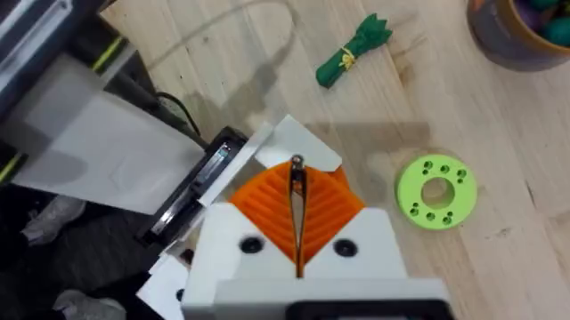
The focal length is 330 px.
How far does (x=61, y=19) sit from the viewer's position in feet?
0.372

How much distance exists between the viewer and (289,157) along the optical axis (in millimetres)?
231

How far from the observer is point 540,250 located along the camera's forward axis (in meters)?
0.388

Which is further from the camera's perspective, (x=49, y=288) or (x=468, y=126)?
(x=49, y=288)

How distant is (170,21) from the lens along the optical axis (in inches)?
16.29

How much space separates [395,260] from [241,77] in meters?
0.332

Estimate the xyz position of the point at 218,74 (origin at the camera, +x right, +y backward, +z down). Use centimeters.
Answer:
(-8.9, -41.2, -10.3)

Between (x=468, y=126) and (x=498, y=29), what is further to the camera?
(x=468, y=126)

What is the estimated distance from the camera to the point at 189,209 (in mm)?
236

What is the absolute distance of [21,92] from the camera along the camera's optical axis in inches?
4.66

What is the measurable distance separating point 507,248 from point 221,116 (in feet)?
1.265

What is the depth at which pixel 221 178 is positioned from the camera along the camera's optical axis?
0.219 meters

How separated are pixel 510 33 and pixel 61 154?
0.369 m

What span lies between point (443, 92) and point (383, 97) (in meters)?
0.069

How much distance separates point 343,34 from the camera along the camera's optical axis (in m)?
0.392

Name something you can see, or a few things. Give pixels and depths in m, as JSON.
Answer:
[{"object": "green vegetable", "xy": [351, 52], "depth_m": 0.375}, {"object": "bucket", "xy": [511, 36], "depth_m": 0.307}]

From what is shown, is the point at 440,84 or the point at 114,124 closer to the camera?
the point at 114,124

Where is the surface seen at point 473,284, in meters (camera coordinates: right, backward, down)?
(0.227, -0.399, 0.160)
